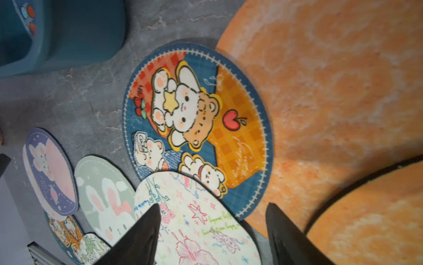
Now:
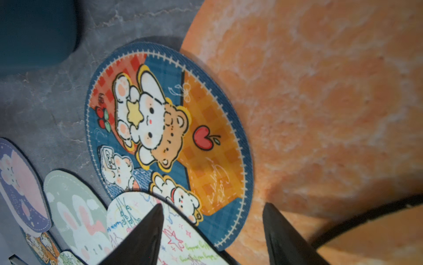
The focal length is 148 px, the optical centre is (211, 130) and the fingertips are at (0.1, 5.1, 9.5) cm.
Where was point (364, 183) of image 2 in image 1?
[365, 153]
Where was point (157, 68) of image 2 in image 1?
[194, 63]
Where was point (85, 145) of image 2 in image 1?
[120, 131]
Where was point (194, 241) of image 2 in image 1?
[217, 213]
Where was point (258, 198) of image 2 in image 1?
[277, 170]
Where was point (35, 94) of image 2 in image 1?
[77, 88]
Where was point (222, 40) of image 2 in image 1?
[252, 40]
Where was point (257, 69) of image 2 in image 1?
[280, 63]
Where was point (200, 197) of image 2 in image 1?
[226, 172]
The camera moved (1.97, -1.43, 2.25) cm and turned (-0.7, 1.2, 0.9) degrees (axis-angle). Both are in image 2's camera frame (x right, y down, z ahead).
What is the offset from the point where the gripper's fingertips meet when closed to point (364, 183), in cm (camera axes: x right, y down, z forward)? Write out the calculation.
In image 1: (365, 153)
Lens distortion: small
Without the rotation = (365, 153) rotated by (0.7, -1.2, -0.9) degrees = (359, 148)
Shift in y = 148 − 183 = -35 px
Pixels from centre = 148 − 130 = 18 px
Depth = (focal length × move down − pixels from centre × move ahead) ÷ shift = (148 × (-1.43) − 18 × 2.25) ÷ (-35) = (-211.64 − 40.5) ÷ (-35) = -252.14 ÷ (-35) = 7.2 cm
Right of the camera ≈ 7.5 cm
Down from the camera ≈ 2.4 cm
From the fingertips = (right, down, depth) − fingertips = (7.5, 2.4, 7.2) − (0.1, 5.1, 9.5) = (7.4, -2.7, -2.3) cm
Would closing now pinch that exact spot? no
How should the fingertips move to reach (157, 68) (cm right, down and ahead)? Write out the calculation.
In image 1: (194, 63)
Lens distortion: small
Without the rotation = (194, 63) rotated by (0.7, -1.2, -0.9) degrees = (190, 61)
Shift in x = 190 − 157 = 33 px
Pixels from centre = 190 − 211 = -21 px
Depth = (focal length × move right − pixels from centre × move ahead) ÷ shift = (148 × 1.97 − (-21) × 2.25) ÷ 33 = (291.56 − (-47.25)) ÷ 33 = 338.81 ÷ 33 = 10.3 cm
Right of the camera ≈ -3.8 cm
Down from the camera ≈ -4.0 cm
From the fingertips = (right, down, depth) − fingertips = (-3.8, -4.0, 10.3) − (0.1, 5.1, 9.5) = (-3.9, -9.1, 0.8) cm
Would closing now pinch that exact spot? no
